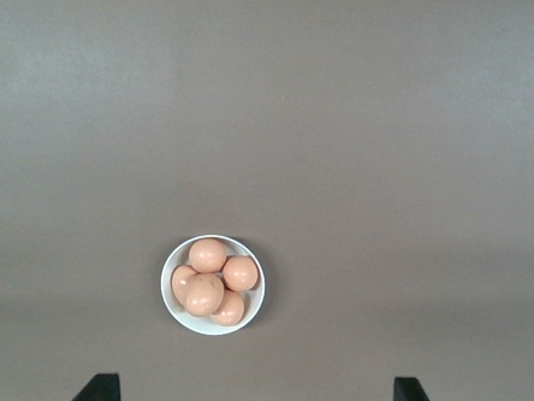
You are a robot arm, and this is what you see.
- From the wrist camera's view, which side of the eggs at x=206, y=254 faces toward the gripper: left or right?
- right
- As the camera sees it, are both 'the gripper isn't left of the eggs at x=206, y=254' and 'the eggs at x=206, y=254 isn't right of the gripper' true?
- yes
